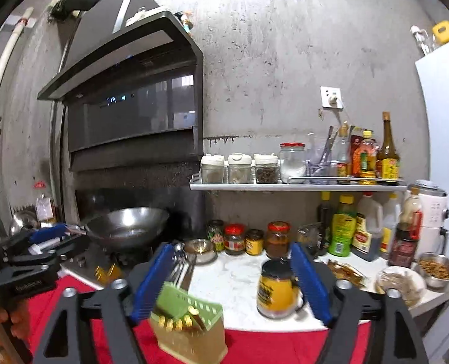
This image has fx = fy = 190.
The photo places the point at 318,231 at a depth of 630 millimeters.
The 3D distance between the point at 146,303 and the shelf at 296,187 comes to 552 millimeters.
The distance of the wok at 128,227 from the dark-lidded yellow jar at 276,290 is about 686 millimeters.
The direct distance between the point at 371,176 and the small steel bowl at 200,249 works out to 672 millimeters.
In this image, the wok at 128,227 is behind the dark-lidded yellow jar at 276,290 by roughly 424 millimeters.
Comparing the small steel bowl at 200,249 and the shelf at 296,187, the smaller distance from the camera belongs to the shelf.
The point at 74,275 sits 471 millimeters from the camera.
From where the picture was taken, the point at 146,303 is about 74 millimeters away.
